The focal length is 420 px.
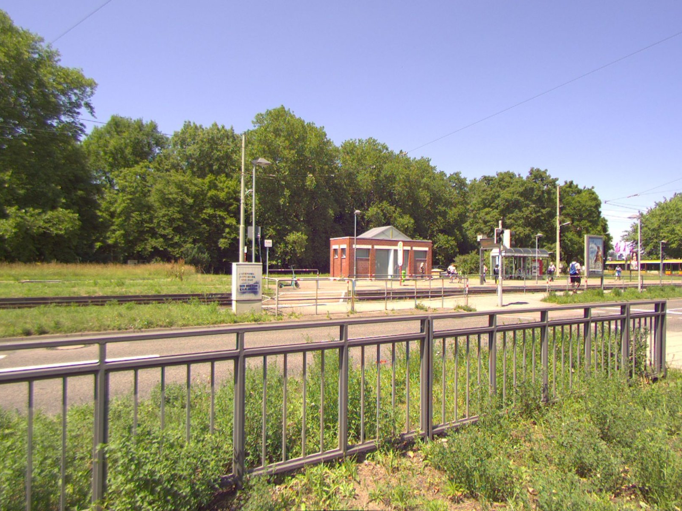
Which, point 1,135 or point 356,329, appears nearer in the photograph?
point 356,329

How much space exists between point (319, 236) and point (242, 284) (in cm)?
4965

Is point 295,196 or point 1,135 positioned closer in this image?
point 1,135

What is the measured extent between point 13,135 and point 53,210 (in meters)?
8.44

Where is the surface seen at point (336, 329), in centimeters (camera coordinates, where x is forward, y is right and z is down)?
(986, -11, 168)

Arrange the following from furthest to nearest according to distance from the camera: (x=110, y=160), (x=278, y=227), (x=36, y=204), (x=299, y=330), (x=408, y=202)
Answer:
(x=408, y=202) > (x=110, y=160) > (x=278, y=227) > (x=36, y=204) > (x=299, y=330)

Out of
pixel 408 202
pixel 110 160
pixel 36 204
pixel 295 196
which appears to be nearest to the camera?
pixel 36 204

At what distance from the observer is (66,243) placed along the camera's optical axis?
41.6 meters

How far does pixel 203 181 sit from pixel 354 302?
140ft

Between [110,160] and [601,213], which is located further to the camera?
[601,213]

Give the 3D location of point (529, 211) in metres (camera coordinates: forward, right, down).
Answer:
(59.28, 26.64, -5.96)

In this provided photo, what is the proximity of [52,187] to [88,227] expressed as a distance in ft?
19.2

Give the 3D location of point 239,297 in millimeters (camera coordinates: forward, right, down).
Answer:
(11349, -2741, 1106)

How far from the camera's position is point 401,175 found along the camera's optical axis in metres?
69.7

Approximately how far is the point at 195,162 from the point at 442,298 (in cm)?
4950

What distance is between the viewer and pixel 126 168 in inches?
2357

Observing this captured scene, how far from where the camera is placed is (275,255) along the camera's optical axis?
54.6 m

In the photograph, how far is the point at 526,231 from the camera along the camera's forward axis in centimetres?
5983

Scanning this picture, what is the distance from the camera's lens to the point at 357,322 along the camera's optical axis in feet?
37.0

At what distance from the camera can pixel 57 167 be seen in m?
40.3

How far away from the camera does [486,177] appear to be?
6833cm

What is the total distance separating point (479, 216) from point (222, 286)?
49615 millimetres

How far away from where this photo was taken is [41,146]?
40.6 metres
